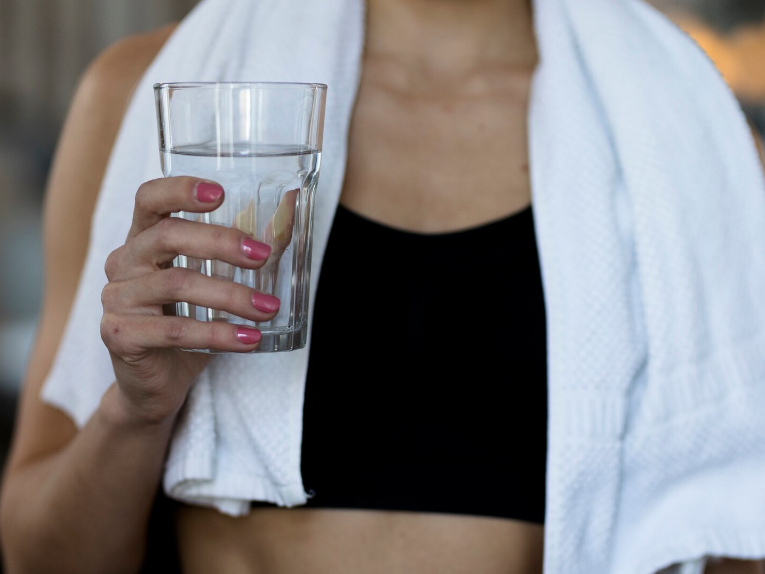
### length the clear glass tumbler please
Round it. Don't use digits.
fourteen centimetres

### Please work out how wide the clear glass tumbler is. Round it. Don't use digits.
eight centimetres

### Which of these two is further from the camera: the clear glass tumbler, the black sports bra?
the black sports bra

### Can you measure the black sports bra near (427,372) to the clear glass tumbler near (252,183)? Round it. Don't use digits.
twenty-two centimetres

